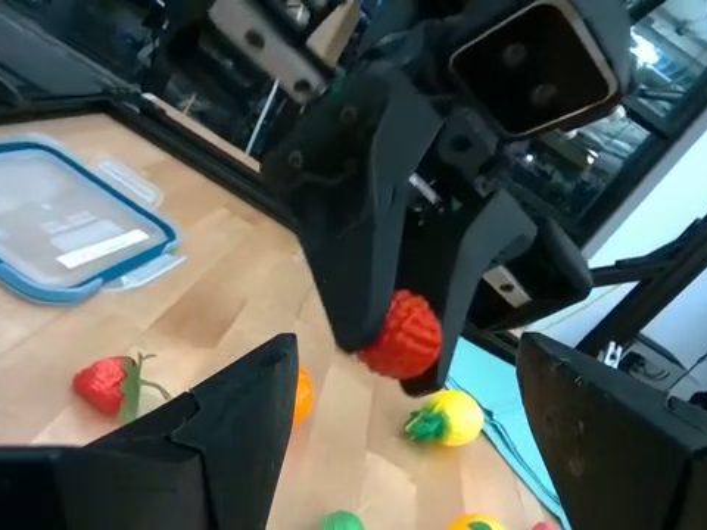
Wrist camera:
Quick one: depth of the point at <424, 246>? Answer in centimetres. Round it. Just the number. 17
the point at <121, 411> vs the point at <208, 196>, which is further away point at <208, 196>
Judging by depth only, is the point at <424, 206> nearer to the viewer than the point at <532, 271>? Yes
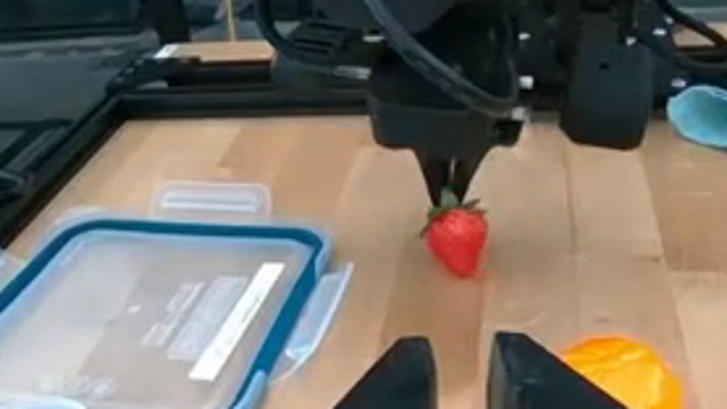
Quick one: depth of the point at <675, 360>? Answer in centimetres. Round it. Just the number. 37
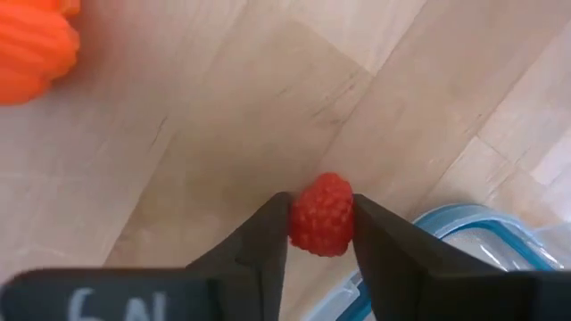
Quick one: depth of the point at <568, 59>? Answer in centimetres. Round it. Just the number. 10
